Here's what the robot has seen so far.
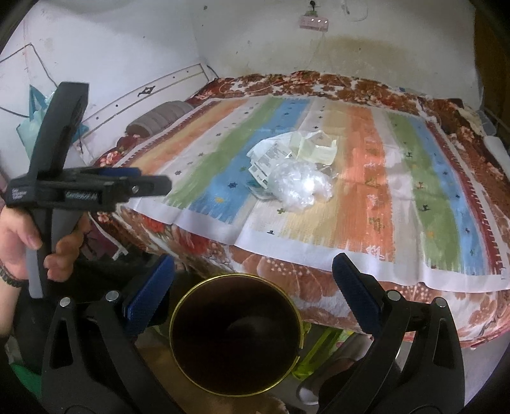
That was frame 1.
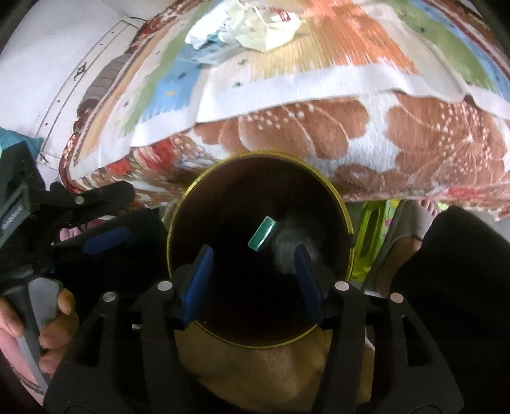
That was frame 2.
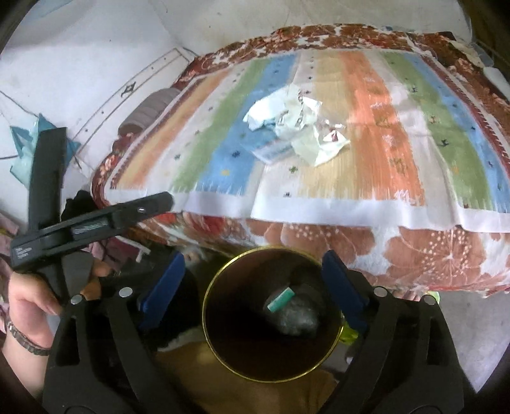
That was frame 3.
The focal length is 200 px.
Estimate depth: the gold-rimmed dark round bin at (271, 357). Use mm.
298
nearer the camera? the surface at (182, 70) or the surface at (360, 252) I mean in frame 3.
surface at (360, 252)
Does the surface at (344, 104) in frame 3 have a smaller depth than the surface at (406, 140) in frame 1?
Yes.
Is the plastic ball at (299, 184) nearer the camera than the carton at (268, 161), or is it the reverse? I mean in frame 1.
plastic ball
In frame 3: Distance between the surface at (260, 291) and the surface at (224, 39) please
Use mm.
1536
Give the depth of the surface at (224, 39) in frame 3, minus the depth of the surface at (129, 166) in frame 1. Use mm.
392
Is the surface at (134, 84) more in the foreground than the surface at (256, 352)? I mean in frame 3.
No.
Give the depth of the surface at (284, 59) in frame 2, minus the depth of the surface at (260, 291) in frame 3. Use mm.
-252
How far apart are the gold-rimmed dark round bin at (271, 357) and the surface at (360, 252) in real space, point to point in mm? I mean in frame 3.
268
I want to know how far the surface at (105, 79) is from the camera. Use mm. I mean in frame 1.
753
